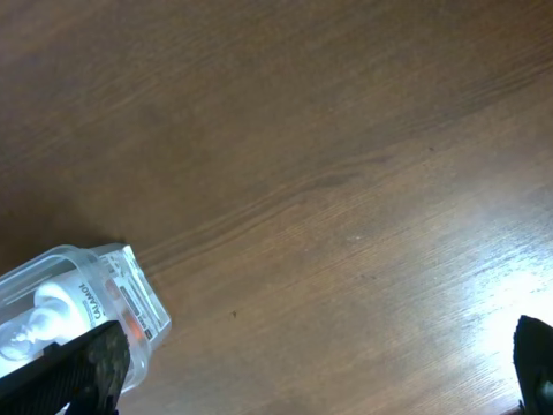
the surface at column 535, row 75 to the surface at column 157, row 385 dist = 52.0 cm
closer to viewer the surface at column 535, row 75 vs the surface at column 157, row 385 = the surface at column 535, row 75
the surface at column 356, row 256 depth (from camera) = 39.0 cm
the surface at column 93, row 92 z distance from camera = 40.4 cm
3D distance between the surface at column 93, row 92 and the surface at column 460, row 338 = 46.8 cm
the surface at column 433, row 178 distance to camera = 37.6 cm
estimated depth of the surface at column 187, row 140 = 39.8 cm
